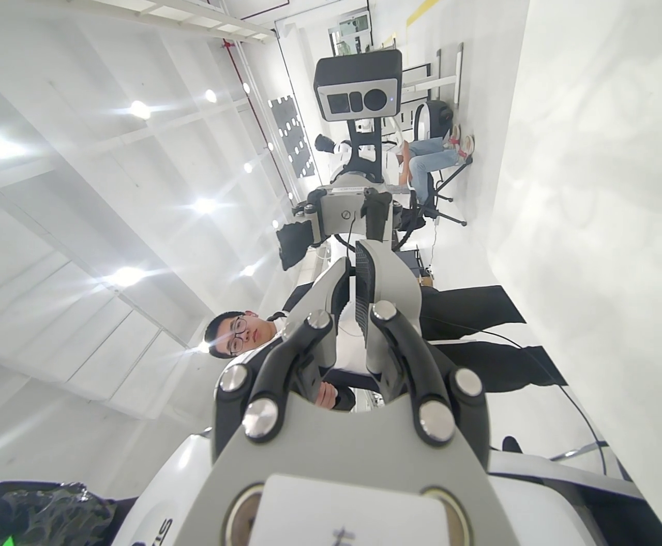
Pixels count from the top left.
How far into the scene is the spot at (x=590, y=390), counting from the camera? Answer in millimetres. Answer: From the lens, the spot at (x=590, y=390) is about 270 millimetres away.
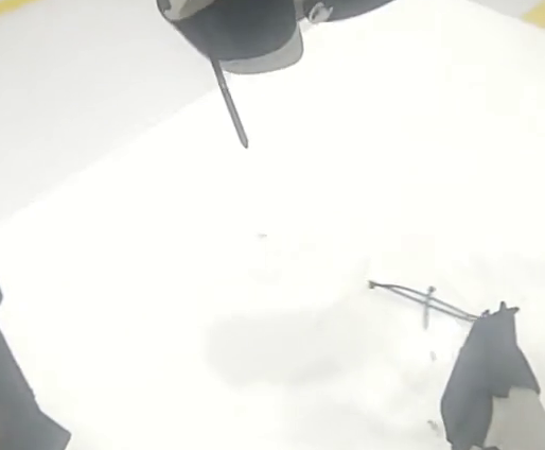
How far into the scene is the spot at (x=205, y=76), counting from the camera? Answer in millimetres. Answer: From the lens, the spot at (x=205, y=76) is about 1736 millimetres away.
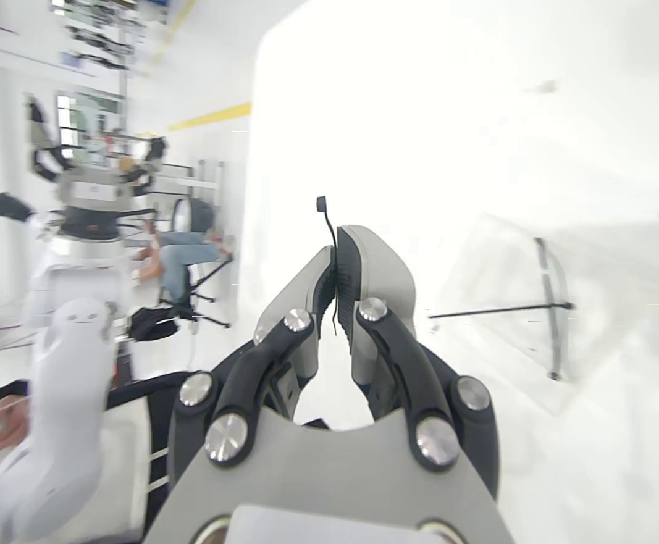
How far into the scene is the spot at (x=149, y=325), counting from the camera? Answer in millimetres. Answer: From the lens, the spot at (x=149, y=325) is about 2255 millimetres away.
